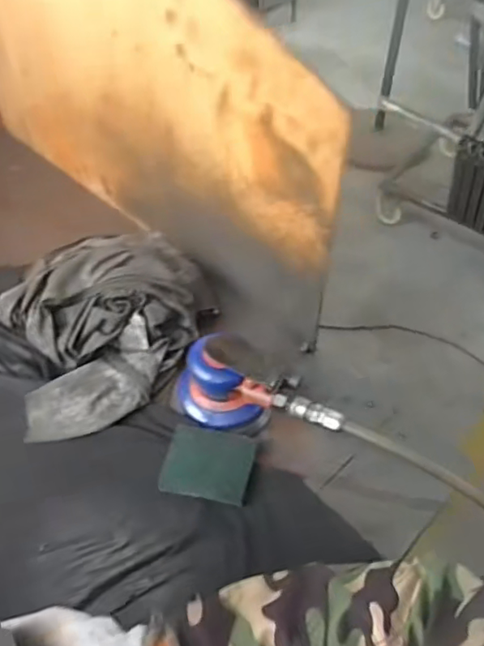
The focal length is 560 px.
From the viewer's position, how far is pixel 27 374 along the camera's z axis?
65.5 centimetres

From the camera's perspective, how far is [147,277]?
665mm

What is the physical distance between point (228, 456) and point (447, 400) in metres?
1.04

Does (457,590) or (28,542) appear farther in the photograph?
(28,542)

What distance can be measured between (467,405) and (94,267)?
112.7cm

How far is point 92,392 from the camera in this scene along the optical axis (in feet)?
2.07

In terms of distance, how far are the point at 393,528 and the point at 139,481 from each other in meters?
0.26

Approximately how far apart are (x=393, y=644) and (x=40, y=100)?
839 mm

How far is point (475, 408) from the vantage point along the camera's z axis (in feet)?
4.75

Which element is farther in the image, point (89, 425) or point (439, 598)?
point (89, 425)

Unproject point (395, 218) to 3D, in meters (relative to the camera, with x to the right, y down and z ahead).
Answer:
(0.500, -0.335, 1.828)

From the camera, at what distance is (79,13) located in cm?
67.8

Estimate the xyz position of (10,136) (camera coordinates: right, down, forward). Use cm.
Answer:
(-37.1, -29.7, 96.2)

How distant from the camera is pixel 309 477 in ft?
1.89

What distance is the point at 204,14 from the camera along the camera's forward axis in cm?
53.4

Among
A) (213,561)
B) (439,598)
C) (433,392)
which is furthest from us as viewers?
(433,392)

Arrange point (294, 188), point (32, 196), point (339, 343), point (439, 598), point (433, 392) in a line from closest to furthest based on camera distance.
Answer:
1. point (439, 598)
2. point (294, 188)
3. point (32, 196)
4. point (433, 392)
5. point (339, 343)

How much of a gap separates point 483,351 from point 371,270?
449mm

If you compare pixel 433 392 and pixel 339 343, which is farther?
pixel 339 343

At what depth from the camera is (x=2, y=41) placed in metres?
0.84

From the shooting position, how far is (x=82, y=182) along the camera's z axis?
0.91 meters

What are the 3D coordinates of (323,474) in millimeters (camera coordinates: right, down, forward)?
(86, 161, 574)

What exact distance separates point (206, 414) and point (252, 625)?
26.6 centimetres
